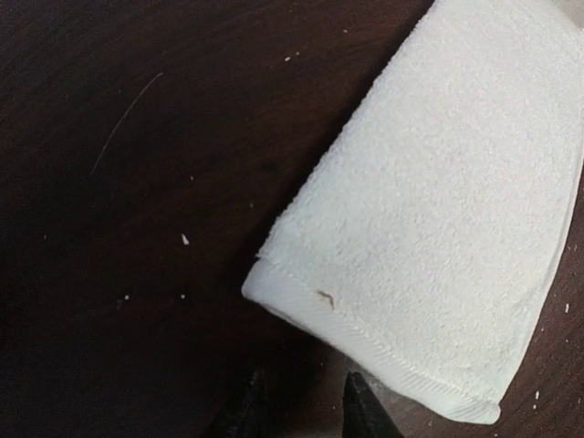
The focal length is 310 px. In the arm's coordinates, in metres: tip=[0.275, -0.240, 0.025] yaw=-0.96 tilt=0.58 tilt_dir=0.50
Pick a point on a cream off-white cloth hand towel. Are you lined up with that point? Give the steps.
Cream off-white cloth hand towel: at (414, 251)
Going straight down, the gripper lands at: (299, 372)
Offset right in the picture ≈ 0.045 m
Offset up in the picture ≈ 0.048 m
Picture right, in the arm's axes = (cos(yaw), sin(yaw)) = (cos(-0.96), sin(-0.96)) = (0.574, -0.819)
Picture up, in the arm's axes = (-sin(yaw), cos(yaw)) = (0.819, 0.574)
Move = offset right × picture right + offset up × picture up = 0.045 × (0.574, -0.819) + 0.048 × (0.819, 0.574) = (0.065, -0.009) m
New position = tip + move = (0.275, -0.240) + (0.065, -0.009) = (0.340, -0.249) m
Distance to move = √(0.065² + (-0.009)²) = 0.066 m
Lined up (within 0.02 m)? 0.066 ≥ 0.02, so no
